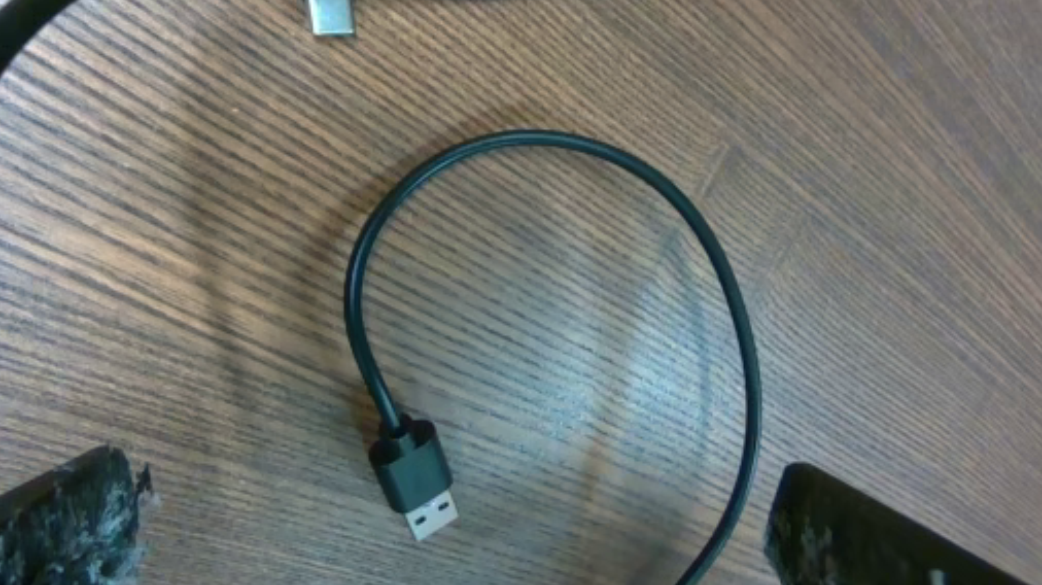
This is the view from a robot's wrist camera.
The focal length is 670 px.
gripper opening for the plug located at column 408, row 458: 15mm
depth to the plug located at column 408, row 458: 142mm
